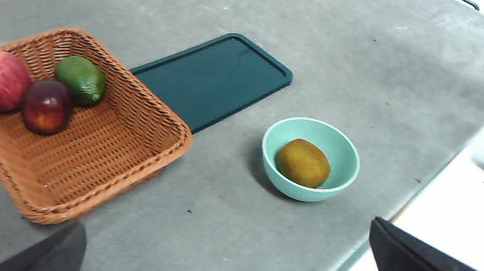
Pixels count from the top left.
in the image, relative to the dark green tray at (217, 78), is the bowl at (338, 149) left or right? -> Right
Reply with right or left: which side of the bowl at (338, 149) is the green fruit at (81, 76) on in the image? -> Left
Is the gripper opening of 7 cm wide enough to fit around the green fruit at (81, 76)? Answer yes or no. -> Yes
